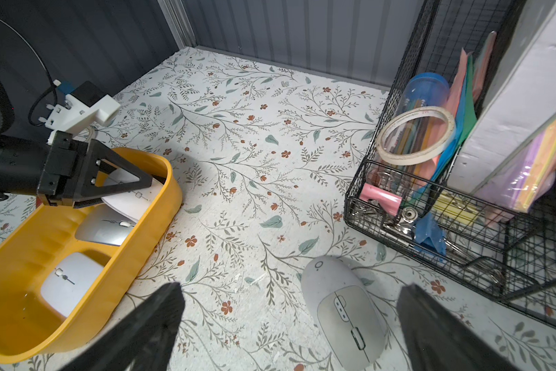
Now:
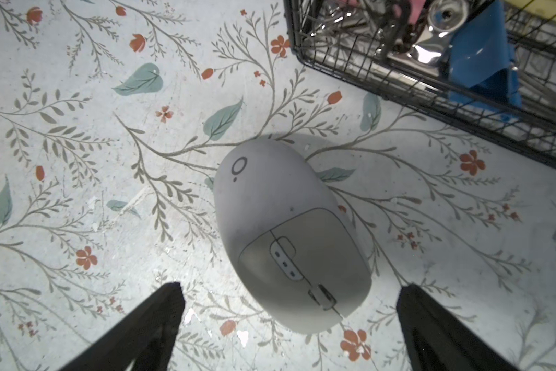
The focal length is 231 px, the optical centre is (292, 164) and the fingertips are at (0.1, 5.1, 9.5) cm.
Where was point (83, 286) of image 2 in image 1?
[221, 325]
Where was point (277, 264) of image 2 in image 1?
[336, 309]
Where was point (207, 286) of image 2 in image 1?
[289, 337]
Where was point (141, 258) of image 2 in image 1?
[256, 312]
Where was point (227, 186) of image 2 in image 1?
[312, 273]
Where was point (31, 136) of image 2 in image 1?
[217, 239]
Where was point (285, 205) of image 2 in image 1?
[341, 281]
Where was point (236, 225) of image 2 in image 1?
[317, 289]
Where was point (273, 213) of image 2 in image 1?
[336, 284]
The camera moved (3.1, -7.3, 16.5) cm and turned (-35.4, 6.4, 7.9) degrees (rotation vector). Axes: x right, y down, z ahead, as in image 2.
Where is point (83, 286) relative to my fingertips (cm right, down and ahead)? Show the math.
Match in image 1: (221, 325)
Lens distortion: small
Corrected for the turn = (221, 325) rotated by (35.4, -6.4, -7.9) degrees = (218, 172)
Disparity in x = 218 - 83 = 135 px
Pixels from centre = 218 - 292 = -74 px
Depth = (focal length × move right - pixels from centre × move ahead) / disparity = (231 × 3.1 - (-74) × 16.5) / 135 = (716.1 - (-1221)) / 135 = 1937.1 / 135 = 14.3 cm
Right of the camera ≈ -13.0 cm
Down from the camera ≈ 7.1 cm
Offset = (right, down, depth) - fingertips = (-13.0, 7.1, 14.3) - (0.1, 5.1, 9.5) = (-13.1, 2.0, 4.8) cm
Between the fingers? no
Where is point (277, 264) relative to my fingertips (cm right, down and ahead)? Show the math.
Match in image 1: (336, 309)
Lens distortion: small, but non-square pixels can throw off triangulation
Depth ≈ 10.9 cm
Right of the camera ≈ -0.7 cm
Down from the camera ≈ 4.4 cm
Offset = (right, down, depth) - fingertips = (-0.7, 4.4, 10.9) - (0.1, 5.1, 9.5) = (-0.8, -0.7, 1.4) cm
Between the fingers? no
